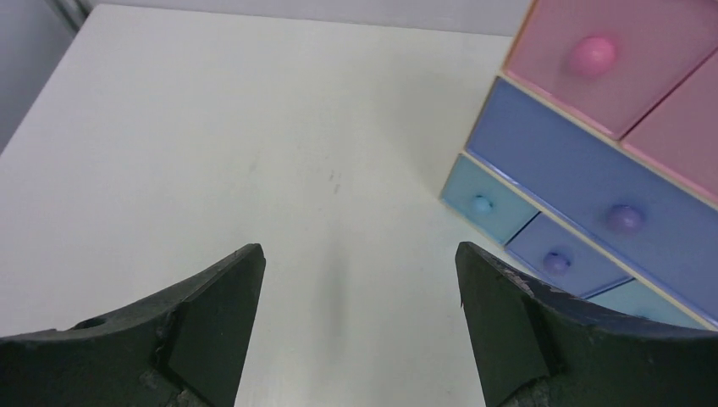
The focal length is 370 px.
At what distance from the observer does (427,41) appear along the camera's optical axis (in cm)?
47.1

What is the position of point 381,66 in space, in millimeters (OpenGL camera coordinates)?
(20, 169, -446)

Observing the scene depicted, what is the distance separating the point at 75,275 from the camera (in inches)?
12.21

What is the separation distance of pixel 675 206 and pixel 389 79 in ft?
1.03

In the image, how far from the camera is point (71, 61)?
42.6 centimetres

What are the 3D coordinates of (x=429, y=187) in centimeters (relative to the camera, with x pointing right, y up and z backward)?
(6.5, 1.7, -36.8)

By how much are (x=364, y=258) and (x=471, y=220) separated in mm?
107

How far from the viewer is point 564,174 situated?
0.24 m

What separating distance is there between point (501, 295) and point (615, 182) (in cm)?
16.6

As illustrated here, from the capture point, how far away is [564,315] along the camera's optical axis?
7.5 cm

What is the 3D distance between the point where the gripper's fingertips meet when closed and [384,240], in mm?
191

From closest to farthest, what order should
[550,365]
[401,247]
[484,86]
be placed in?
[550,365] → [401,247] → [484,86]

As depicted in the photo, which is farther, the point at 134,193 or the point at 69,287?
the point at 134,193

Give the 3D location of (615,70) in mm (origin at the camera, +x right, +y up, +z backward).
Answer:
(122, 65, -176)

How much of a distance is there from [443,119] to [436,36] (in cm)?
14.1

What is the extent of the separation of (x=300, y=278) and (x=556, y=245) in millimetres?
213

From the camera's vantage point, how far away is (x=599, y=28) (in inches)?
6.65

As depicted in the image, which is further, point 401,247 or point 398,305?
point 401,247

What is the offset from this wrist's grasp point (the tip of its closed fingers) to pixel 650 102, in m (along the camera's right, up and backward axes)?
(0.140, 0.068, -0.026)

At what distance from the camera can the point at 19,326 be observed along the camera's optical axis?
29.0cm

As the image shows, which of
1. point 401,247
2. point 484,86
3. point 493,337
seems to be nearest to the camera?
point 493,337

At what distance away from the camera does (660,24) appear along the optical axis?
153 mm

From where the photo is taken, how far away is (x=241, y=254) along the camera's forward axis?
125 mm

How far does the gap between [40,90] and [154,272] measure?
316mm

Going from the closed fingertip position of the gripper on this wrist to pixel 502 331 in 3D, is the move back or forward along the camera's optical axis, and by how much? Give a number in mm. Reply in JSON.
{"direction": "back", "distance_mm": 49}

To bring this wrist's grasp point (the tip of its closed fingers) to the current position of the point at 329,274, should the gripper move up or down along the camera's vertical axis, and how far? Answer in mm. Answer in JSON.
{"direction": "down", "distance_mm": 42}

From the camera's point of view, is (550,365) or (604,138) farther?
(604,138)
